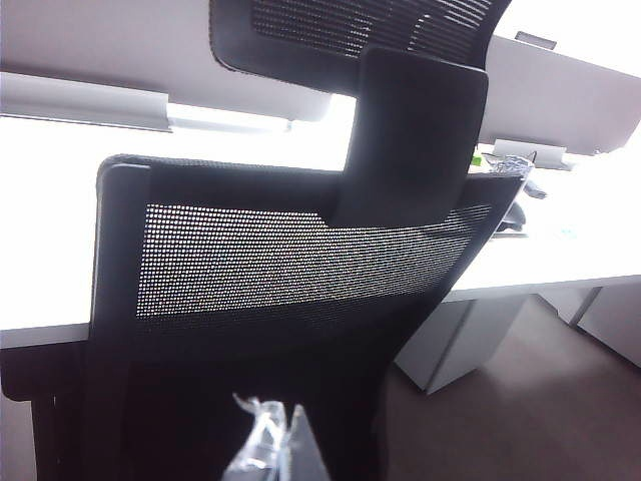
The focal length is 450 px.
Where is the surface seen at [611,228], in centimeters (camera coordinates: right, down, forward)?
(75.6, -3.4, 122.4)

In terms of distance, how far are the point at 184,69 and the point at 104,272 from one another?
33.23 inches

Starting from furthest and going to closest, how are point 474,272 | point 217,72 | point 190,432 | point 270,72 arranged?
point 217,72, point 474,272, point 190,432, point 270,72

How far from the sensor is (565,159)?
5.890 feet

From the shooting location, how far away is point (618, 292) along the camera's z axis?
196.9 centimetres

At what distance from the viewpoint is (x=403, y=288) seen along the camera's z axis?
56.2cm

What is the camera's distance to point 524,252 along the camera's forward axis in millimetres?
945

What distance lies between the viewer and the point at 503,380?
1740 millimetres

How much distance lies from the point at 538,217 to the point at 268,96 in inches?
29.98

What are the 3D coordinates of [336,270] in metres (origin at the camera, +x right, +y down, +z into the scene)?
(0.007, 0.029, 0.470)

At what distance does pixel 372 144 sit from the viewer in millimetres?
344

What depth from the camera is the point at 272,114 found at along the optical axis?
4.077ft

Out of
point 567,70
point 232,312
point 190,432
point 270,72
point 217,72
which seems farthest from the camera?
point 567,70

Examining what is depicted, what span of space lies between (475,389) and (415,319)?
46.56 inches

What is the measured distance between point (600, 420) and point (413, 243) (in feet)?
5.313

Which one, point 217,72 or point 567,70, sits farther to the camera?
point 567,70

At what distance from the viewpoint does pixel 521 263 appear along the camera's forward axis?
2.927 ft

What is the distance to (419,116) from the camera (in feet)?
1.162

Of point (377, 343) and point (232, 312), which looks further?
point (377, 343)

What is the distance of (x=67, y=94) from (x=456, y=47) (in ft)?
2.762

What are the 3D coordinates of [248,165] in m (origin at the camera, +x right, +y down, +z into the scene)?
(-0.059, -0.056, 0.336)

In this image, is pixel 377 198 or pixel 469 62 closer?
pixel 377 198

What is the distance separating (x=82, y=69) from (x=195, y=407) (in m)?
0.800
